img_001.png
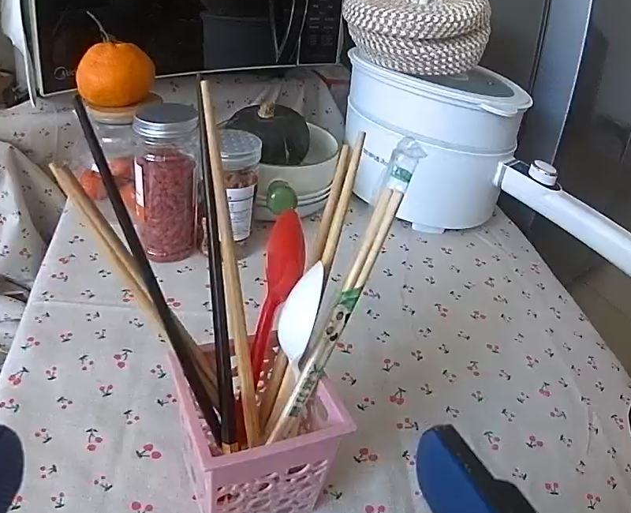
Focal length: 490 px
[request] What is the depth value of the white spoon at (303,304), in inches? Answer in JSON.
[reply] {"value_in": 9.0}
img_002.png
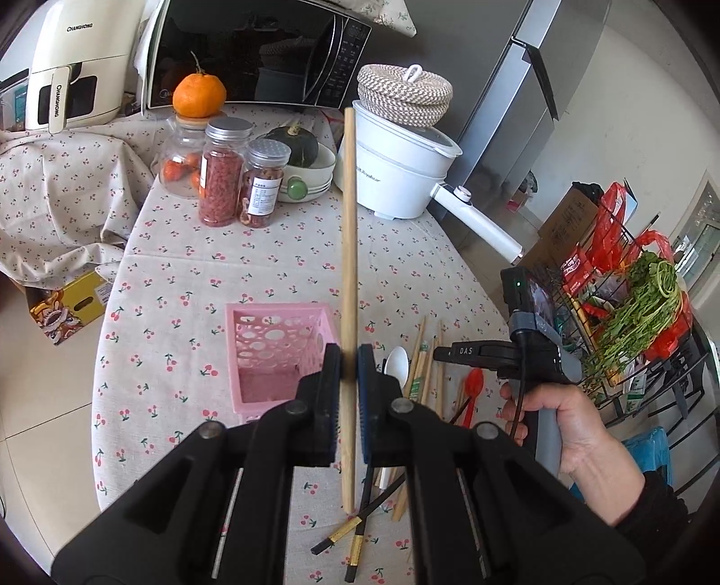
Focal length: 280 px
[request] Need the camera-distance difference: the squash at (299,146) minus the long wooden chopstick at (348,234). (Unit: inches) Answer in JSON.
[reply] {"value_in": 9.9}
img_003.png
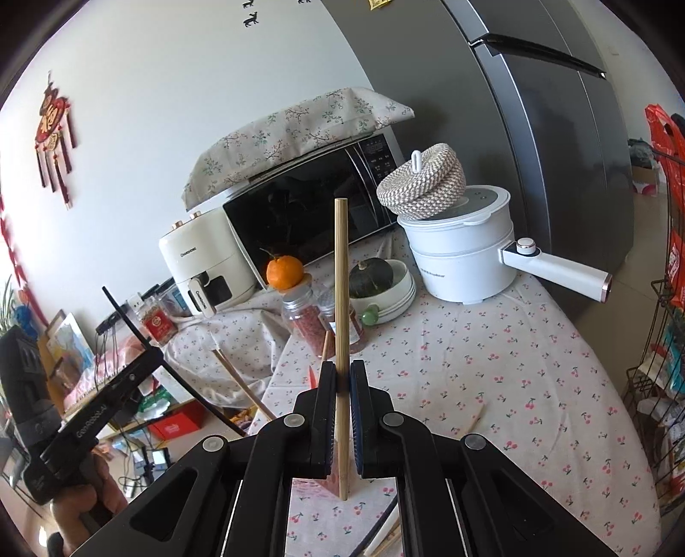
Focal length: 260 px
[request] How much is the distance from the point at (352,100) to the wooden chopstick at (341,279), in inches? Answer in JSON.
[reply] {"value_in": 23.9}
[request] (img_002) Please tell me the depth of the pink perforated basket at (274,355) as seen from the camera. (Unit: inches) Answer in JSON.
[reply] {"value_in": 9.1}
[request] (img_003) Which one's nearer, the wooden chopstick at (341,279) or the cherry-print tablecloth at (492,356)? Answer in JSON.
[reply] {"value": "wooden chopstick"}
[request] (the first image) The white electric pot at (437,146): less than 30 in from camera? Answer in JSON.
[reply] {"value": true}
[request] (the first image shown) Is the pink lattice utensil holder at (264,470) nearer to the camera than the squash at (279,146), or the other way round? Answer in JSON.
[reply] {"value": "pink lattice utensil holder"}
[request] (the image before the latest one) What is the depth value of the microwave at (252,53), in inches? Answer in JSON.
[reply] {"value_in": 14.0}
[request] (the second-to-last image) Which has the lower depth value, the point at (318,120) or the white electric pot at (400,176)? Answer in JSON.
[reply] {"value": "white electric pot at (400,176)"}
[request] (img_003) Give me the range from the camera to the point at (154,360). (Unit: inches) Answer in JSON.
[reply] {"value_in": 6.9}
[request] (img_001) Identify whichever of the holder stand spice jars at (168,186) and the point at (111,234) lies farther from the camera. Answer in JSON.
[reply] {"value": "holder stand spice jars at (168,186)"}
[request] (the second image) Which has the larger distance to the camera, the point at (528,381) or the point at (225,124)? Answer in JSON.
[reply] {"value": "point at (225,124)"}
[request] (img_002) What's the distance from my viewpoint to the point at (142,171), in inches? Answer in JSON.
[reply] {"value_in": 15.1}
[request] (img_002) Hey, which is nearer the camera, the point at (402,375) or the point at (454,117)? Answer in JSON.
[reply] {"value": "point at (402,375)"}
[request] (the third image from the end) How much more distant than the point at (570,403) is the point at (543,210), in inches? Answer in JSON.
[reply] {"value_in": 4.8}
